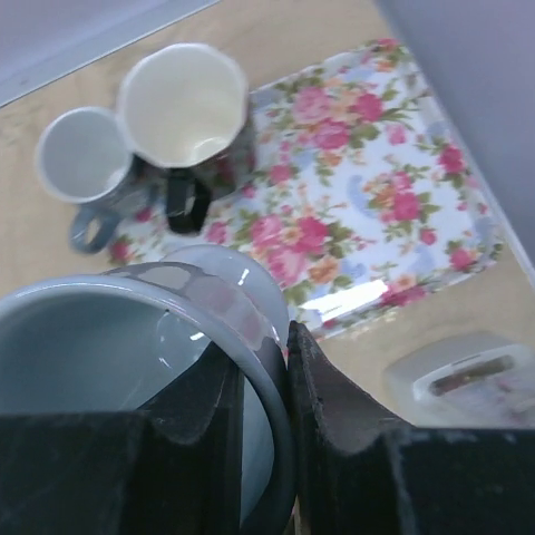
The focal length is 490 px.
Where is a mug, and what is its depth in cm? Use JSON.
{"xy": [184, 117], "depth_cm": 30.3}
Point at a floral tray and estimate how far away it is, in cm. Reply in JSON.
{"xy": [358, 214], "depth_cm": 39.8}
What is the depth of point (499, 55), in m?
0.346
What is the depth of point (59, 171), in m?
0.333
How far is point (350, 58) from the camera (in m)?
0.410
